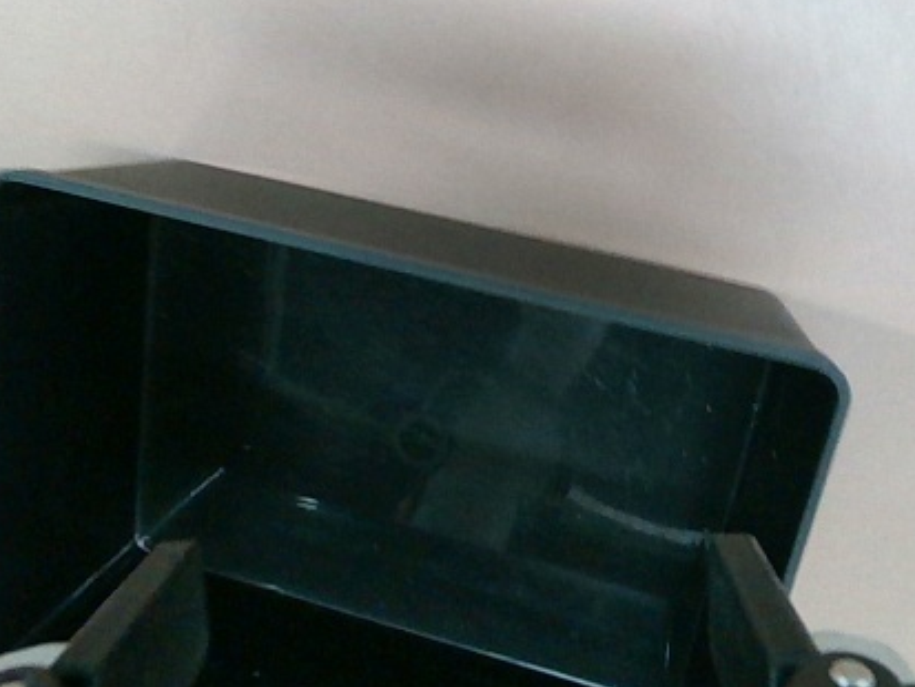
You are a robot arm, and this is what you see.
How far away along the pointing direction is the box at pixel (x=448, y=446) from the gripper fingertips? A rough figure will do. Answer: Approximately 259 millimetres
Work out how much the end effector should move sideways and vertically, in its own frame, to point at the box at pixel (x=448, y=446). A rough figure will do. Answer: Left: 20 millimetres, then down: 75 millimetres
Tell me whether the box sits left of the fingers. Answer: Yes
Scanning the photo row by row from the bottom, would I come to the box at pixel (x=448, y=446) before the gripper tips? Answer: No
